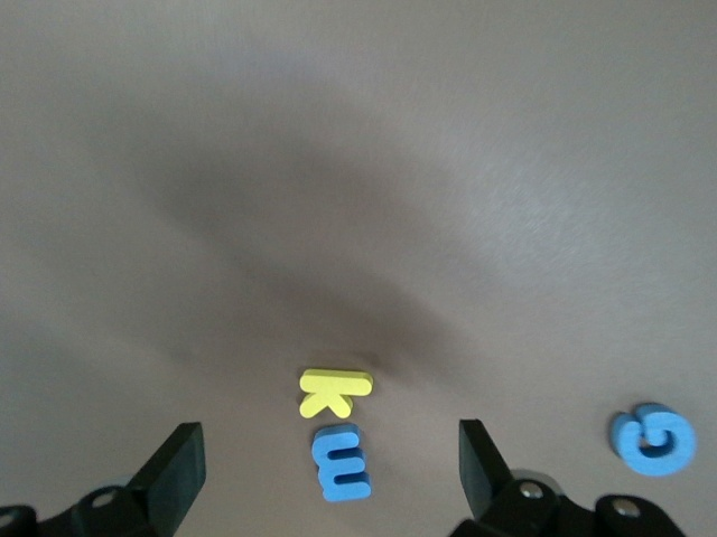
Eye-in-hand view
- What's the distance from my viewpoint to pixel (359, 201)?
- Around 0.195 m.
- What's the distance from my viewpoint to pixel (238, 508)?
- Around 0.233 m.
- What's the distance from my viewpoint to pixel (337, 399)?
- Around 0.207 m.
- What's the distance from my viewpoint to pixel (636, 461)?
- Around 0.200 m.
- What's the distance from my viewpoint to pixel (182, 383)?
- Around 0.222 m.
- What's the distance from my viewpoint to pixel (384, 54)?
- Around 0.181 m.
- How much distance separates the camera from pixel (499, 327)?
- Around 0.200 m.
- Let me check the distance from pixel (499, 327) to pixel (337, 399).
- Around 0.083 m.
